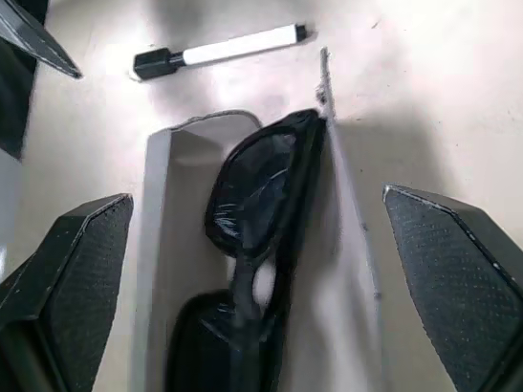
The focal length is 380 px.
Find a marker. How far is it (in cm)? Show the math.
Location: (159, 62)
Opposite edges: (133, 69), (305, 28)
Size in pixels = sqrt((305 - 133)^2 + (69 - 28)^2) = 177 px
Real size: about 10.3 cm
Depth = focal length * real size / size in pixels = 380 * 10.3 / 177 = 22.1 cm
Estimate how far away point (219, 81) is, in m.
0.211
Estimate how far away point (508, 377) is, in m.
0.061
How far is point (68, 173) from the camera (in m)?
0.232
